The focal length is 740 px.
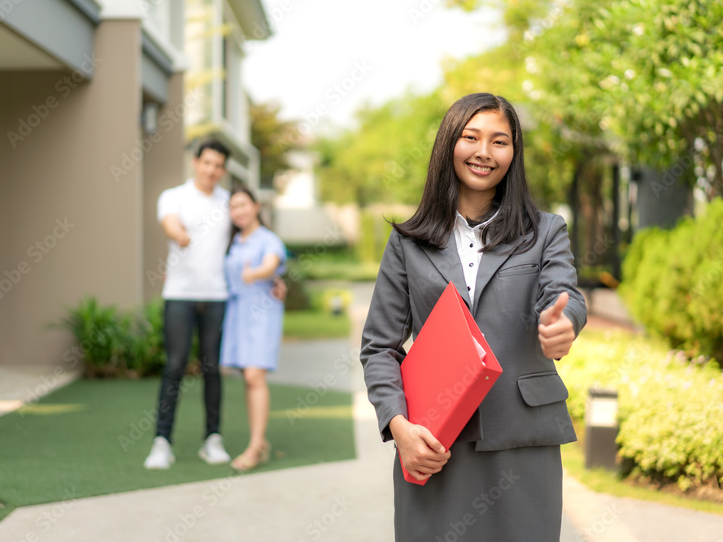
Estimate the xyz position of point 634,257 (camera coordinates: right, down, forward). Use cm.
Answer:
(282, -13, 763)

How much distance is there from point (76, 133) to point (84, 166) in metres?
0.37

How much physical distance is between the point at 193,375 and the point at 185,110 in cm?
429

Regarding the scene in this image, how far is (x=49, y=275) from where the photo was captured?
8063 mm

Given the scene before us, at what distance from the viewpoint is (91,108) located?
26.6 feet

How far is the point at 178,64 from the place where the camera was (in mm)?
10505

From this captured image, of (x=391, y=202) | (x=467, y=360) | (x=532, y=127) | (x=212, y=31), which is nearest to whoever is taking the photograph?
(x=467, y=360)

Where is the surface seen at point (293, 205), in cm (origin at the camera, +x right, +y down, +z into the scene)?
(-502, -478, 5470)

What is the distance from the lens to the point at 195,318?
193 inches

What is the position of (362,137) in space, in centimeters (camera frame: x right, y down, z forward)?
(6, -846, 4713)

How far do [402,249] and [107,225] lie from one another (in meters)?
6.73

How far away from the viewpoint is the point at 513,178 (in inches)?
79.4

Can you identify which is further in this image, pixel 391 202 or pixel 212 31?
pixel 391 202

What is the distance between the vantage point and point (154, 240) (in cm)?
1001

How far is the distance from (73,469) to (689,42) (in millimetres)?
5061

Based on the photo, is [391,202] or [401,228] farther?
[391,202]

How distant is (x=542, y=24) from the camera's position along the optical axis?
10886 mm

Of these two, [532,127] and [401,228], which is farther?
[532,127]

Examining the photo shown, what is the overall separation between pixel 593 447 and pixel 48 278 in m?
6.04

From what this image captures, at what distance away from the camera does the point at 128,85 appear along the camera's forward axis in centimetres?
818

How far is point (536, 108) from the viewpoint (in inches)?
323

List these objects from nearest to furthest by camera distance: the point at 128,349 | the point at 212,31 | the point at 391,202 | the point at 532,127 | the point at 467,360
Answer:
the point at 467,360, the point at 128,349, the point at 532,127, the point at 212,31, the point at 391,202

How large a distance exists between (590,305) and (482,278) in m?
12.8
